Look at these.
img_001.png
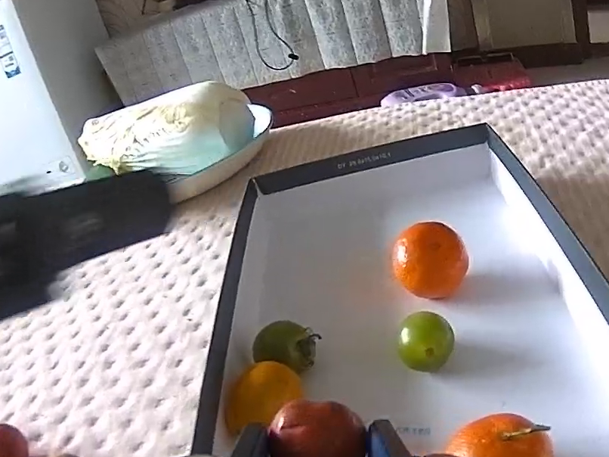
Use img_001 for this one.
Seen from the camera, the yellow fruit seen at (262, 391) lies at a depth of 0.235 meters.
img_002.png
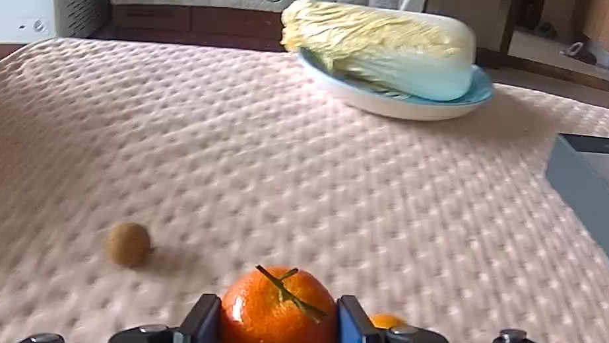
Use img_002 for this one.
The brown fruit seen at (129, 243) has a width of 0.026 meters.
